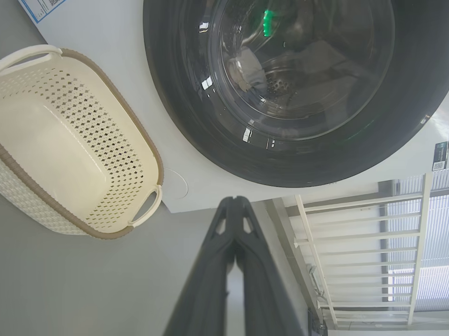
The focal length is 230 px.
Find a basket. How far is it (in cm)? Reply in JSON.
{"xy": [52, 140], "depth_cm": 41.6}
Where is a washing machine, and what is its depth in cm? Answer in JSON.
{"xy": [403, 70], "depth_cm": 32.4}
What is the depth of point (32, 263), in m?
0.337
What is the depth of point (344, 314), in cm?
191.1
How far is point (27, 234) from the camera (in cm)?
34.1
